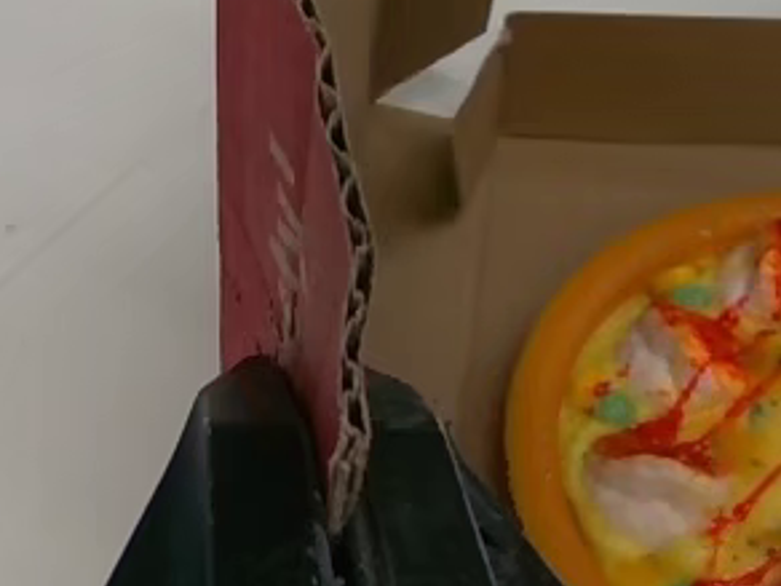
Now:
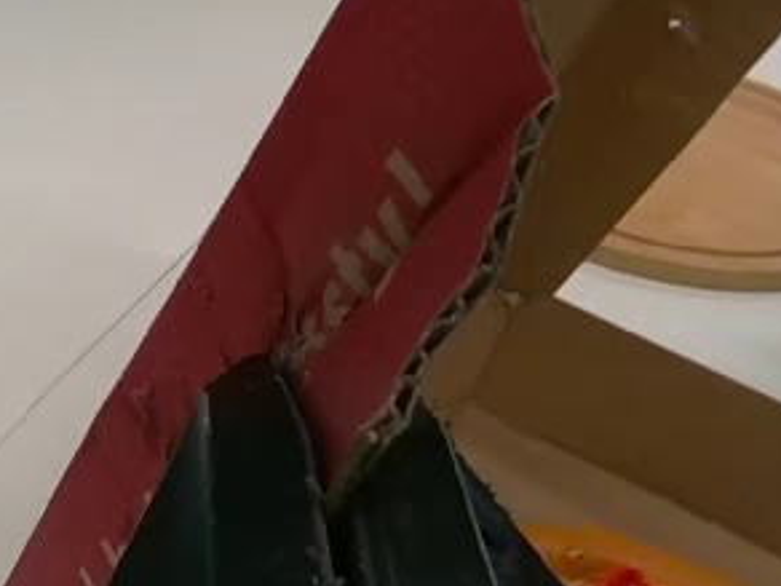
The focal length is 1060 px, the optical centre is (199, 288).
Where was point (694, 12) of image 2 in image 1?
moved
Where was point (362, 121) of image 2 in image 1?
on the gripper
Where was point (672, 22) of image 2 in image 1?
moved
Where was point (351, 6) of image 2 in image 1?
on the gripper
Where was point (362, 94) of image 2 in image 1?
on the gripper
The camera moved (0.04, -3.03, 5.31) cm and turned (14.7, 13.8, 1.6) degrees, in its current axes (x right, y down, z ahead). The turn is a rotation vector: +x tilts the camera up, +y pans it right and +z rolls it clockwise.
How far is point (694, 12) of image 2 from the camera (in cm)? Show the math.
In image 1: it moved, so can't triangulate
Estimated depth ≈ 21.8 cm
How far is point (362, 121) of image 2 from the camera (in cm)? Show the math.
In image 1: it moves with the camera, so can't triangulate
Estimated depth ≈ 8.5 cm
